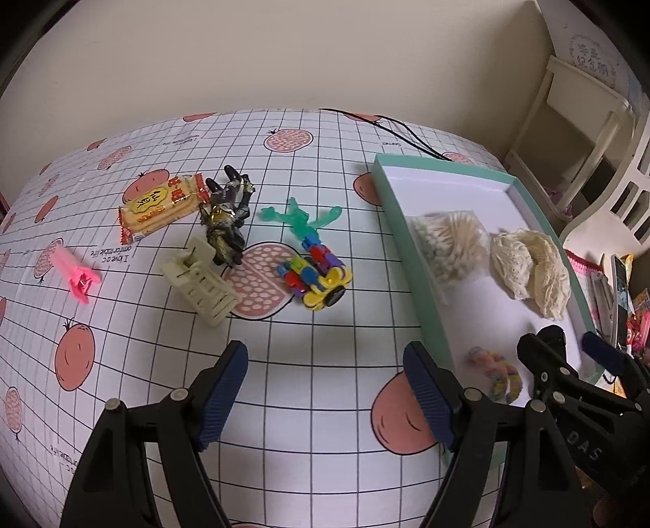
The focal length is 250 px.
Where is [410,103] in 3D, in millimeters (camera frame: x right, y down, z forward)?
(157, -321, 352)

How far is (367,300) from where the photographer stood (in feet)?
0.583

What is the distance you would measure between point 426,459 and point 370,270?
14.5cm

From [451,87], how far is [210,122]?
424 mm

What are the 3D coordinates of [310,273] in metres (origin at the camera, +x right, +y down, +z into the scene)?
(-0.008, -0.004, 0.146)

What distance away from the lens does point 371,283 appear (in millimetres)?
185

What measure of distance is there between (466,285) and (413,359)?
0.409ft

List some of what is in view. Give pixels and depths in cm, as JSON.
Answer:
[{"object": "desk", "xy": [326, 386], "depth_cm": 14.5}, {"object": "cotton swabs", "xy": [448, 244], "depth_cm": 17.6}]

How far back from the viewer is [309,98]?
0.356 meters

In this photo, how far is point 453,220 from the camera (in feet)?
0.625

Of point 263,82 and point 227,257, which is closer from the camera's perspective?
point 227,257

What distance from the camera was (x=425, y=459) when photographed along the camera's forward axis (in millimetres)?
121

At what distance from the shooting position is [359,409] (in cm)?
13.9

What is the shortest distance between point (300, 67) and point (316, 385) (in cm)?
45.2

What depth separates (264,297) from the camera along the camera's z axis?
0.172 meters

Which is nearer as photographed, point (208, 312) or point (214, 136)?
point (208, 312)

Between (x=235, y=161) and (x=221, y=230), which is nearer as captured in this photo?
(x=221, y=230)

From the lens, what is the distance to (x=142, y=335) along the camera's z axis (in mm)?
147
